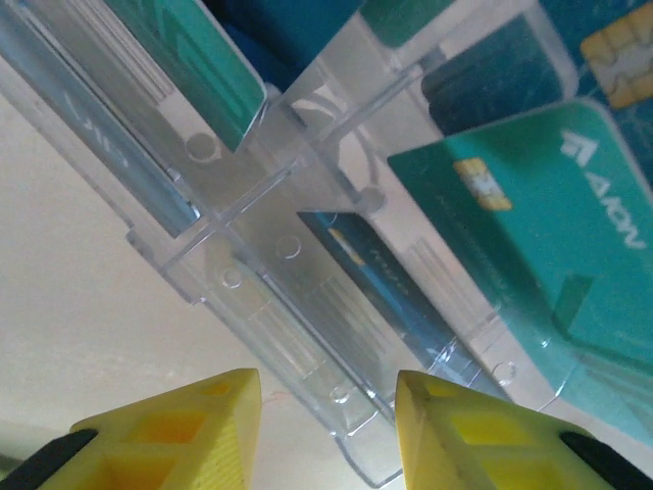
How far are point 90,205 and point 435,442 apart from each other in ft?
0.406

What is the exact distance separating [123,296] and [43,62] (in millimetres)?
76

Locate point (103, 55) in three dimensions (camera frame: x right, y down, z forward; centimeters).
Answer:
(-6.6, -5.7, 11.9)

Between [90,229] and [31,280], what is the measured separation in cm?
2.7

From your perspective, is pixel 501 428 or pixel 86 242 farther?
pixel 86 242

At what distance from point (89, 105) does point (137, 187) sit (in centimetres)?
2.8

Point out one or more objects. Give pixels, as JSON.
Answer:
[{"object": "teal card", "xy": [551, 234]}, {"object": "clear plastic rack", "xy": [275, 306]}]

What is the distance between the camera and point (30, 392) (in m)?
0.141

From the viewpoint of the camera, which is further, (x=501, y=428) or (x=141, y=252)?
(x=141, y=252)

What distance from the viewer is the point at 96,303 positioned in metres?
0.137

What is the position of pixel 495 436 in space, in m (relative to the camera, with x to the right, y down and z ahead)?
(0.031, 0.035, 0.073)

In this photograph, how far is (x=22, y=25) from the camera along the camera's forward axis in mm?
116

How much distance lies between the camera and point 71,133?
0.125 m

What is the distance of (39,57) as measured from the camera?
0.387ft

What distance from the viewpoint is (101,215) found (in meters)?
0.132

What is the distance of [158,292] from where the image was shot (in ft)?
0.457

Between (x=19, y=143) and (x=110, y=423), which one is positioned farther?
(x=19, y=143)

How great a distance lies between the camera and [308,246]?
0.137 meters
